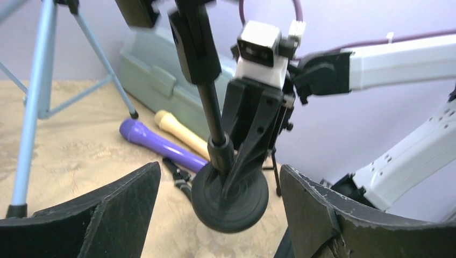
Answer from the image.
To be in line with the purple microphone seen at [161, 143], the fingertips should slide 14.6 centimeters to the left.
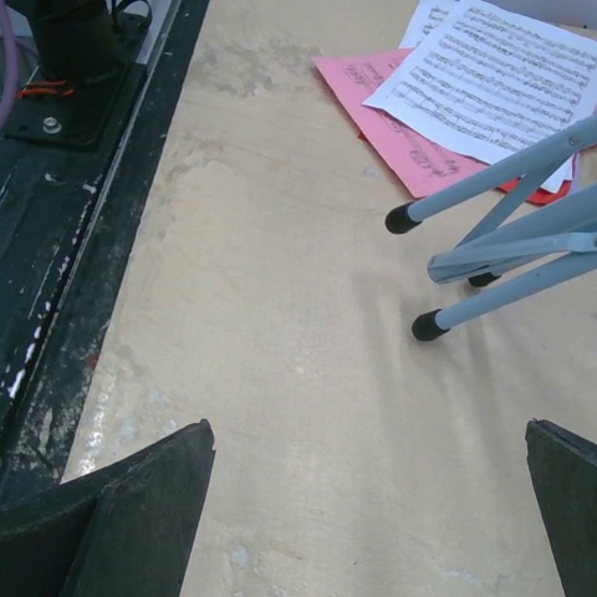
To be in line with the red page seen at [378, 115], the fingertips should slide 0.9 centimeters to the right.
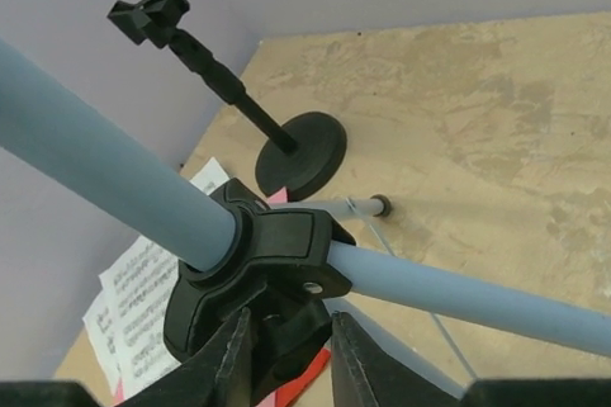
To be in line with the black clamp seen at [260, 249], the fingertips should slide 0.8 centimeters to the left.
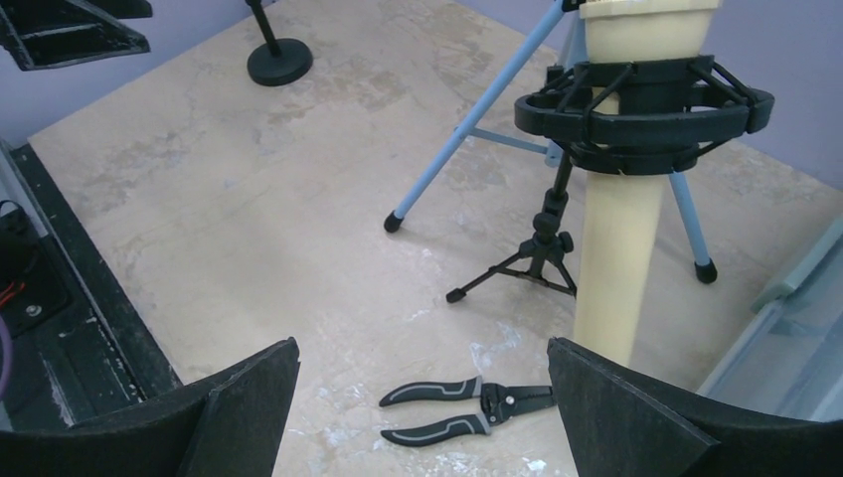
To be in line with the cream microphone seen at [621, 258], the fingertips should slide 9.3 centimeters to the right.
